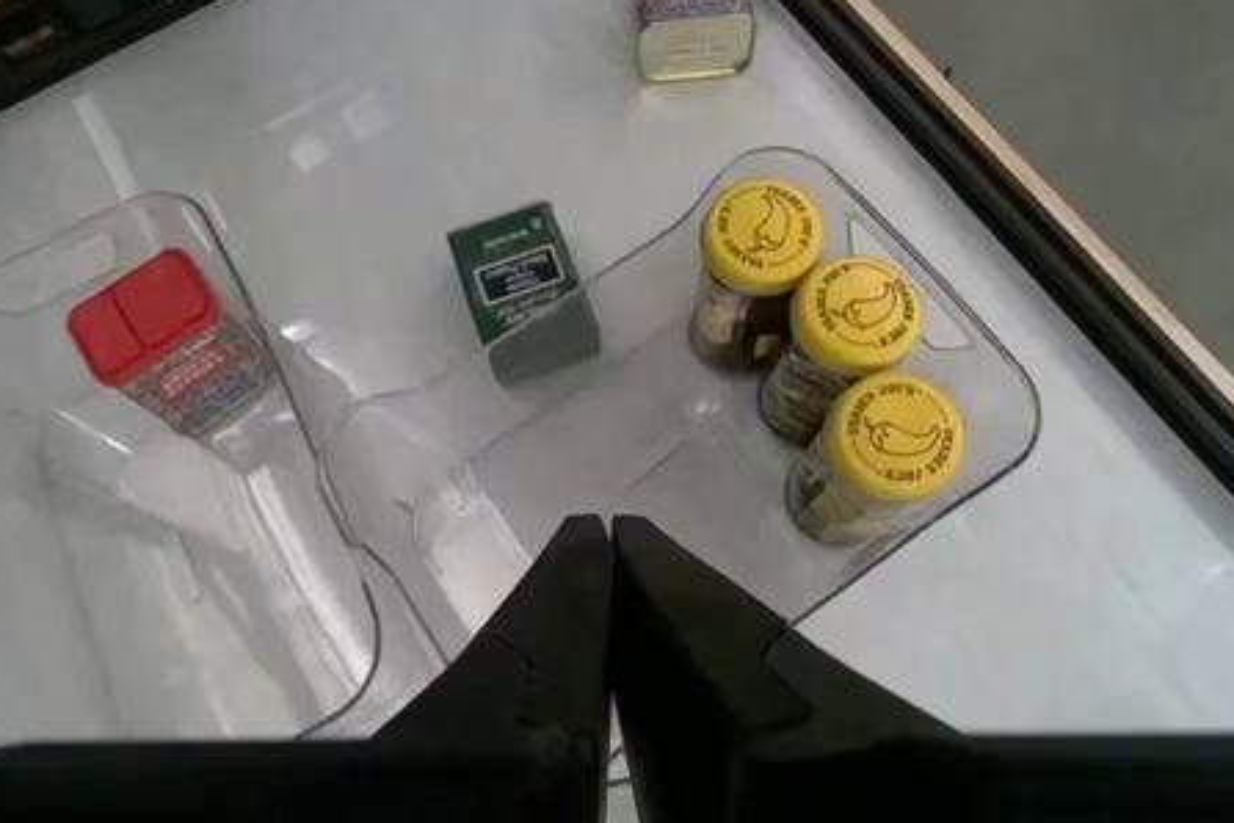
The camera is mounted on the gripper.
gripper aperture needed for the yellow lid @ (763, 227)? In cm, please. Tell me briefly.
The yellow lid @ (763, 227) is approximately 4.7 centimeters in width.
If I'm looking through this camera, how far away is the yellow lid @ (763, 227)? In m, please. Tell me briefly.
Along the camera's viewing axis, the yellow lid @ (763, 227) is 0.370 meters out.
